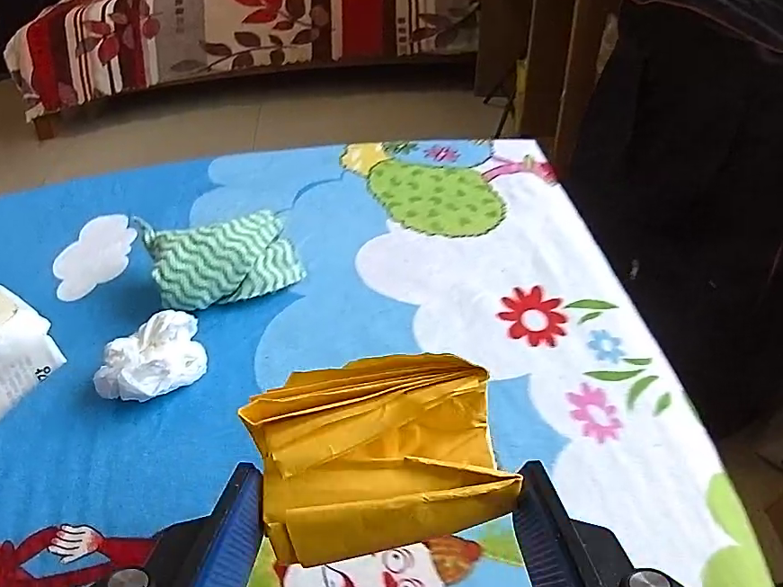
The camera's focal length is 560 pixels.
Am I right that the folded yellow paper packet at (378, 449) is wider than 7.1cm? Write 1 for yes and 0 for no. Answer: 0
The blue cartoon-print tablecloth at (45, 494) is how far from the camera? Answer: 19.7cm, roughly.
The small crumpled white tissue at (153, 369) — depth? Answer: Estimated at 21.8cm.
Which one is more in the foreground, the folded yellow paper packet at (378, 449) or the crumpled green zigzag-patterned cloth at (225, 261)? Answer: Closer: the folded yellow paper packet
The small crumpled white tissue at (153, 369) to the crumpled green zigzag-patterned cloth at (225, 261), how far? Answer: ~7.0cm
